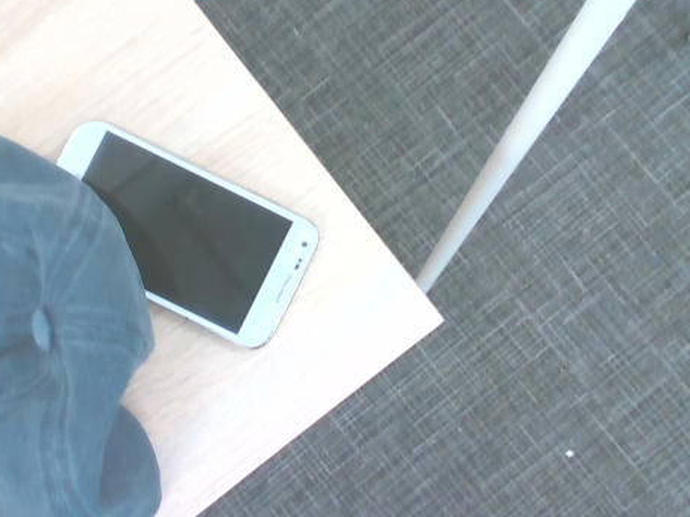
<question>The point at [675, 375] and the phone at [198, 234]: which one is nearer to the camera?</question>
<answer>phone at [198, 234]</answer>
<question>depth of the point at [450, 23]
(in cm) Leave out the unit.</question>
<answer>118.9</answer>
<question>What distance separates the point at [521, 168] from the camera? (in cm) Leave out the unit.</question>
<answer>117.3</answer>
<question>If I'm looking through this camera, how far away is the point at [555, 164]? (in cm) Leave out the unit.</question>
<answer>117.7</answer>
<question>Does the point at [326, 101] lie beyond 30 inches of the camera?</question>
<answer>yep</answer>
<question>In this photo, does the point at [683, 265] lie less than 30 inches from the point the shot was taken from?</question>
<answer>nope</answer>
